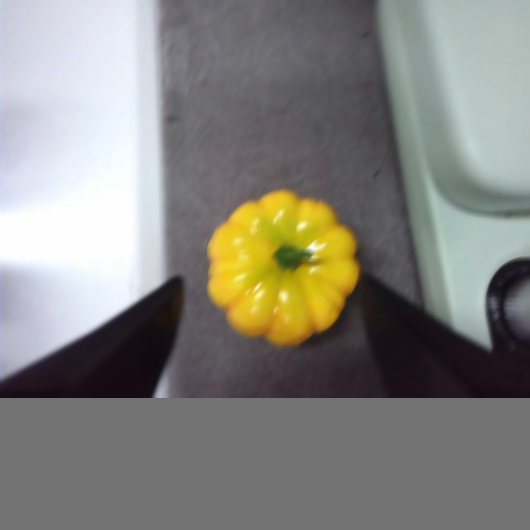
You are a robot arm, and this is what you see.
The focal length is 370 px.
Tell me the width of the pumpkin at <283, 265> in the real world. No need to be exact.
I'd say 3 inches.
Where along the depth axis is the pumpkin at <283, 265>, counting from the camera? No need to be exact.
Roughly 7 inches from the viewpoint.
